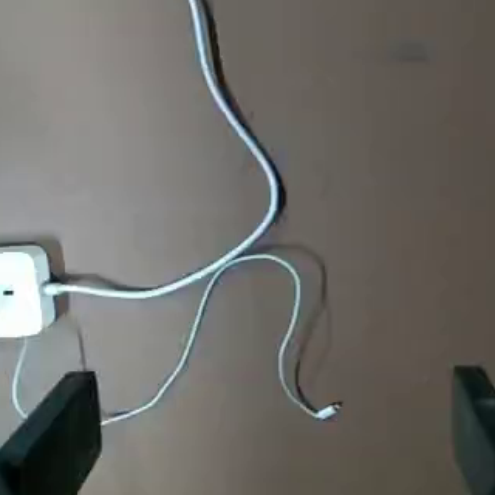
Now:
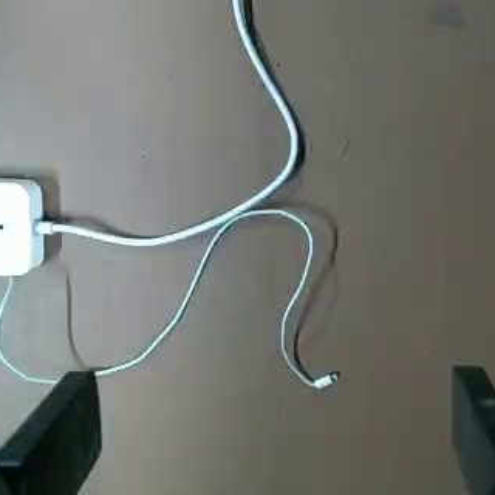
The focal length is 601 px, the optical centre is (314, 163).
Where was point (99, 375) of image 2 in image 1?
[116, 421]
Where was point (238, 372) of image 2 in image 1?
[245, 409]
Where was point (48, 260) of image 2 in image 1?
[59, 319]
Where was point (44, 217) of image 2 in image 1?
[50, 279]
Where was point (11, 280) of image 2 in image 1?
[26, 340]
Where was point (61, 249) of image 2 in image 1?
[70, 308]
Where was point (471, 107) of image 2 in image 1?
[440, 139]
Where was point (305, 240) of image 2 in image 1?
[292, 281]
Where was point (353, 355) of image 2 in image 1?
[352, 385]
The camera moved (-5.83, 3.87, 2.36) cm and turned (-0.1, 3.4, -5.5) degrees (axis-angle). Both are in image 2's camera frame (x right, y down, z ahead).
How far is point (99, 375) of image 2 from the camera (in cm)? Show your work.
In image 1: (116, 421)
Lens distortion: small
Without the rotation = (116, 421) rotated by (0.1, -3.4, 5.5) degrees = (51, 403)
Disparity in x = 51 − 99 = -48 px
Pixels from centre = 51 − 314 = -263 px
Depth = (focal length × move right − pixels from centre × move ahead) / disparity = (601 × (-5.83) − (-263) × 2.36) / (-48) = (-3503.83 − (-620.68)) / (-48) = -2883.15 / (-48) = 60.1 cm
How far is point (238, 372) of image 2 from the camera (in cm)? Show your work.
In image 1: (245, 409)
Lens distortion: small
Without the rotation = (245, 409) rotated by (0.1, -3.4, 5.5) degrees = (185, 401)
Disparity in x = 185 − 238 = -53 px
Pixels from centre = 185 − 314 = -129 px
Depth = (focal length × move right − pixels from centre × move ahead) / disparity = (601 × (-5.83) − (-129) × 2.36) / (-53) = (-3503.83 − (-304.44)) / (-53) = -3199.39 / (-53) = 60.4 cm
